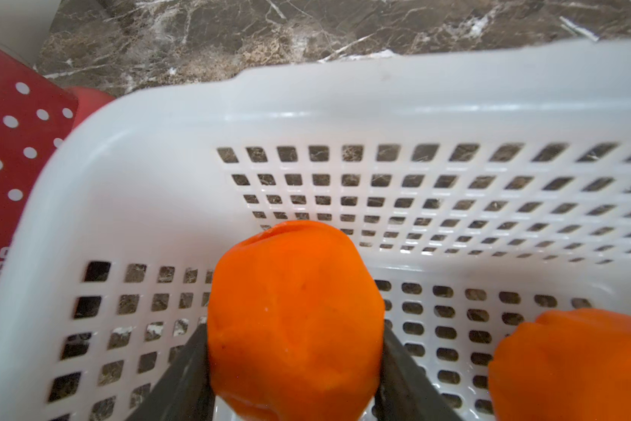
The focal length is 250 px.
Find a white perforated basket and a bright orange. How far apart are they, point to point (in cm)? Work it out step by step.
White perforated basket: pixel (479, 166), depth ~ 7.3 cm
Bright orange: pixel (298, 305), depth ~ 7.5 cm
Offset across the image ~ 6.5 cm
Depth offset = 7.5 - 7.3 = 0.2 cm
Straight-line distance = sqrt(offset across the image**2 + depth offset**2) = sqrt(6.5**2 + 0.2**2) = 6.5 cm
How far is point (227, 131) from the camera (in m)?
0.075
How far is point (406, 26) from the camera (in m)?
0.194
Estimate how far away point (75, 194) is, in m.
0.076
